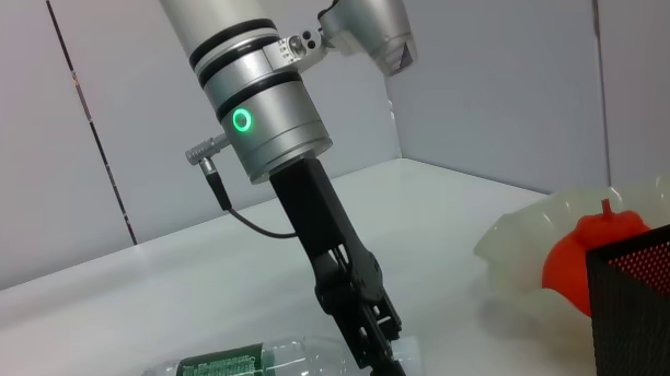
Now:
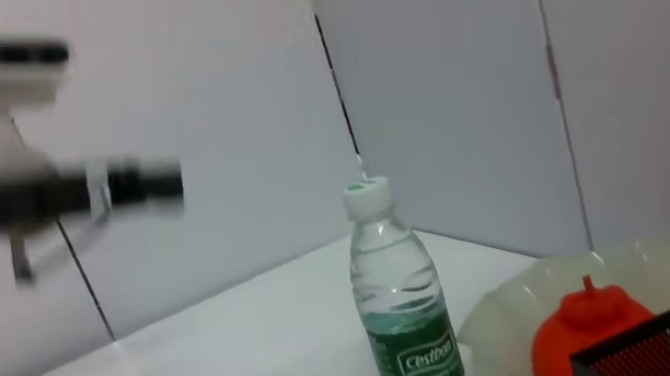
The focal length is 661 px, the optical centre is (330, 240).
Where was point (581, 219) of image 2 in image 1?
[603, 158]
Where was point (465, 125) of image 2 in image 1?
[499, 59]
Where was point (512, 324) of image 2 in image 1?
[527, 245]
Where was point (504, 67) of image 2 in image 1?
[545, 0]
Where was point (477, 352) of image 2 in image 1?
[493, 264]
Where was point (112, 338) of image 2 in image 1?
[134, 242]
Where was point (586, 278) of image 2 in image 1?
[605, 201]
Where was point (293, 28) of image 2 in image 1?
out of view
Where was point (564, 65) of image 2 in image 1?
[606, 1]
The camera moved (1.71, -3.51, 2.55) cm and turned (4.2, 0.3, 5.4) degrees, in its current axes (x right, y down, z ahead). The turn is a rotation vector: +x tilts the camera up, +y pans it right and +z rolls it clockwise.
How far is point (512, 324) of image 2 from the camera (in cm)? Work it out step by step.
Same point in image 1: (527, 245)
Lens distortion: small
With the camera's turn undone = (527, 245) rotated by (-4.2, -0.3, -5.4) degrees = (526, 275)
Disparity in y = 275 - 324 = -49 px
Pixels from centre = 275 - 240 = 35 px
Depth = (focal length * move down - pixels from centre * move ahead) / disparity = (661 * (-3.51) - 35 * 2.55) / (-49) = (-2320.11 - 89.25) / (-49) = -2409.36 / (-49) = 49.2 cm
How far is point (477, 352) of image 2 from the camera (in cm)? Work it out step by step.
Same point in image 1: (493, 264)
Lens distortion: small
With the camera's turn undone = (493, 264) rotated by (-4.2, -0.3, -5.4) degrees = (494, 297)
Disparity in y = 297 - 352 = -55 px
Pixels from centre = 297 - 240 = 57 px
Depth = (focal length * move down - pixels from centre * move ahead) / disparity = (661 * (-3.51) - 57 * 2.55) / (-55) = (-2320.11 - 145.35) / (-55) = -2465.46 / (-55) = 44.8 cm
